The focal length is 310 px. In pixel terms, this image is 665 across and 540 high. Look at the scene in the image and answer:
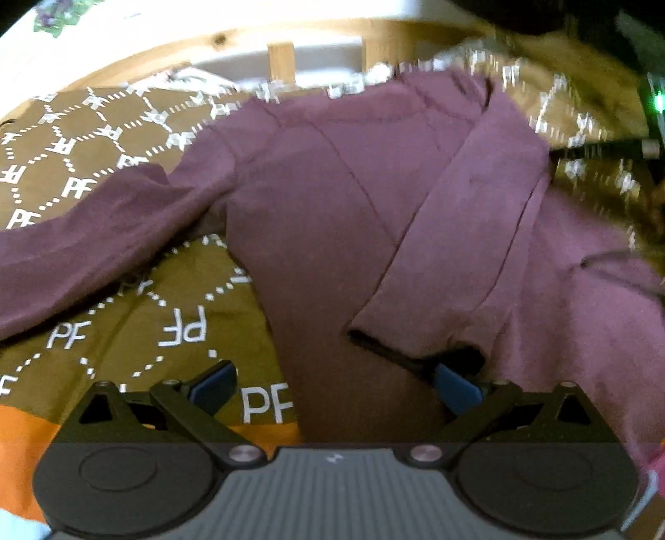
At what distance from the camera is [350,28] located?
44.3 cm

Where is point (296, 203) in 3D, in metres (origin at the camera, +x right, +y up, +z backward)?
(-0.029, 0.052, -0.239)

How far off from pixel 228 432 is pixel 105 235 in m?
0.204

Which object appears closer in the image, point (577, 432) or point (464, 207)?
point (577, 432)

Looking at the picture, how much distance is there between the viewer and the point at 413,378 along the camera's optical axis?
0.146 metres

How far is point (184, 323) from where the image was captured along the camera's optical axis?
17.3cm

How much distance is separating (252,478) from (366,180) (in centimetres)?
24.9

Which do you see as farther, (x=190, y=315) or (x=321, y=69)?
(x=321, y=69)

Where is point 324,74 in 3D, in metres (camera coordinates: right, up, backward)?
(-0.017, 0.383, -0.512)

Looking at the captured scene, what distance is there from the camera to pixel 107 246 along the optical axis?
18.1 cm

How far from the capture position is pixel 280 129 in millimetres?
329

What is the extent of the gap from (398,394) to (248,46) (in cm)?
57.2

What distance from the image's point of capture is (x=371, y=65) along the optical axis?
51.1cm

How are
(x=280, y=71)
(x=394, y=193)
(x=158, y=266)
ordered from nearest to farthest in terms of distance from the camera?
(x=158, y=266) < (x=394, y=193) < (x=280, y=71)

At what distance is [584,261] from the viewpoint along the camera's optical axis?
18.4cm

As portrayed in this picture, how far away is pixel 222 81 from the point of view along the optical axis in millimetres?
421

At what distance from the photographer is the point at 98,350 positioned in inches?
5.94

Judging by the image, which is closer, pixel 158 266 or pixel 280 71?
pixel 158 266

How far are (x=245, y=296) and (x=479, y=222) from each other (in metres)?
0.180

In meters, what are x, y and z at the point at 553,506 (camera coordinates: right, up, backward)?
(0.039, -0.040, -0.031)

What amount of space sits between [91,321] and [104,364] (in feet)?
0.132

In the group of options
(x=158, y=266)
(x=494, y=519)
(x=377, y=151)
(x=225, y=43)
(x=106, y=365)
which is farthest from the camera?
(x=225, y=43)

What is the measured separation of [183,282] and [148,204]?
3.16 inches
